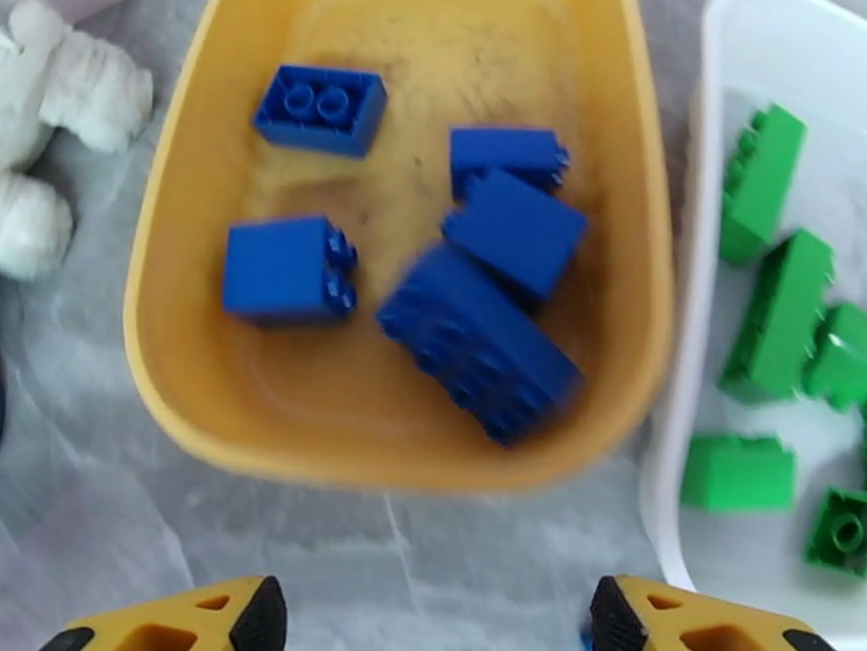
If only the blue brick seen at (x=287, y=270) can be moved, which way, right or left, should it go in the camera image to line up with the gripper? -> right
After the wrist spins the camera 180 degrees about its viewing axis, where does the blue brick seen at (x=287, y=270) appear, left or right? -> right
